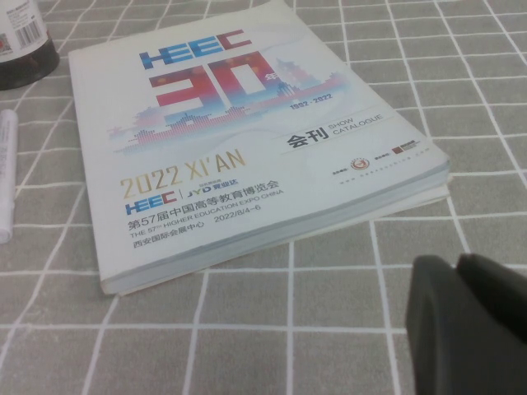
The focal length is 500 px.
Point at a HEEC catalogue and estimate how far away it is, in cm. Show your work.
Pixel: (240, 123)
Edge pixels: (86, 177), (373, 91)
Size in pixels = √((373 − 86)² + (177 − 91)²) = 300 px
Actual size ≈ 21.4 cm
Distance from the camera = focal length × actual size ÷ size in pixels = 500 × 21.4 ÷ 300 = 35.7 cm
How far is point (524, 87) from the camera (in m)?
0.39
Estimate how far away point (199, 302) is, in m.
0.27
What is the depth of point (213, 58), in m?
0.43
